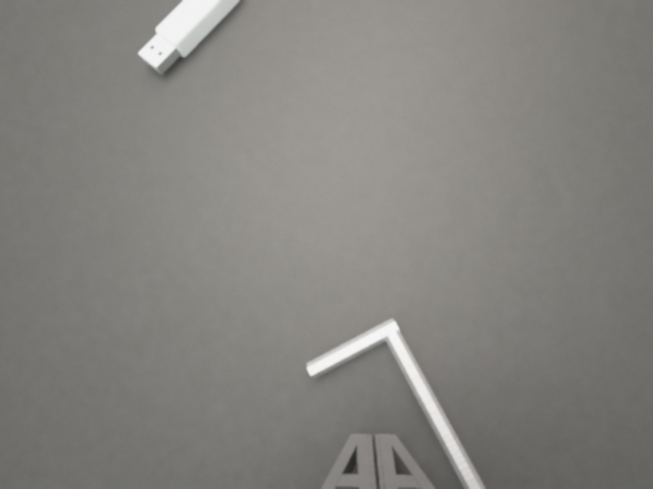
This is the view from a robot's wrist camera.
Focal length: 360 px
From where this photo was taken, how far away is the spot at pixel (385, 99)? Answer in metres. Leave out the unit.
0.139
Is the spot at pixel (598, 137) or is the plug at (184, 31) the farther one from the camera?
plug at (184, 31)
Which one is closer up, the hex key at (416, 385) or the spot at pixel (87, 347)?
hex key at (416, 385)
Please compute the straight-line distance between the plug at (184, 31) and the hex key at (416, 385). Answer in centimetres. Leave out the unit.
16.1
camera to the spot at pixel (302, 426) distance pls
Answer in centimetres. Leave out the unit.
11.6
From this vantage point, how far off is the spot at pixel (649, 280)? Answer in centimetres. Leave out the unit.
11.1
